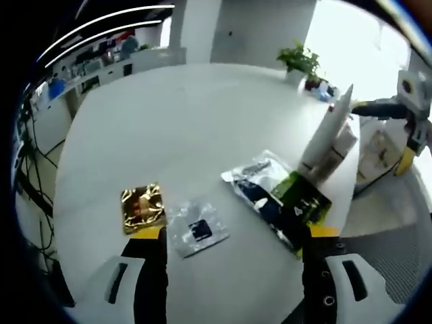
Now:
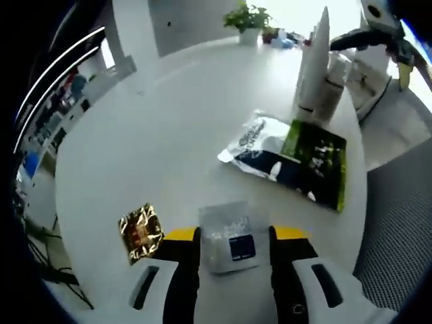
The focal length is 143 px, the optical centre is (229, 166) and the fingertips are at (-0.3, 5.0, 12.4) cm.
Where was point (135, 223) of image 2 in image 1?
[139, 196]
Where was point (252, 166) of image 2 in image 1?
[244, 193]
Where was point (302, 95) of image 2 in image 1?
[307, 153]
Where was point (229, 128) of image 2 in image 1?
[242, 155]
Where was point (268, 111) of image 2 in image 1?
[277, 155]
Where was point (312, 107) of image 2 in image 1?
[313, 166]
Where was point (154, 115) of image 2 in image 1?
[185, 115]
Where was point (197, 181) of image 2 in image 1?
[199, 185]
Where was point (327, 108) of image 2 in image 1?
[325, 171]
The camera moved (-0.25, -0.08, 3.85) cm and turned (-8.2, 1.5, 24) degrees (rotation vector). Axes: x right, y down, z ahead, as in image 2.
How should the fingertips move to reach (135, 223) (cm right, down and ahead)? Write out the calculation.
In image 1: (139, 196)
Lens distortion: too large to triangulate
Estimated depth ≈ 13.1 cm
Right of the camera ≈ -11.0 cm
Down from the camera ≈ 6.7 cm
From the fingertips = (right, down, depth) - fingertips = (-11.0, 6.7, 13.1) - (-0.3, 5.0, 12.4) = (-10.7, 1.7, 0.7) cm
Would closing now pinch that exact spot? no
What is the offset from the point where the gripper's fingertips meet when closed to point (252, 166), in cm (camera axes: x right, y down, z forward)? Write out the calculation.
In image 1: (244, 193)
Lens distortion: small
Corrected for the turn = (244, 193) rotated by (8.2, -1.5, -24) degrees = (245, 165)
Parallax in x = 245 - 252 = -7 px, too small to triangulate
Estimated depth ≈ 15.9 cm
Right of the camera = (x - centre x) * depth / focal length = (252 - 229) * 15.9 / 143 = 2.6 cm
Down from the camera = (y - centre y) * depth / focal length = (166 - 166) * 15.9 / 143 = 0.0 cm
From the fingertips = (right, down, depth) - fingertips = (2.6, 0.0, 15.9) - (-0.3, 5.0, 12.4) = (2.9, -5.0, 3.5) cm
Would closing now pinch that exact spot? no
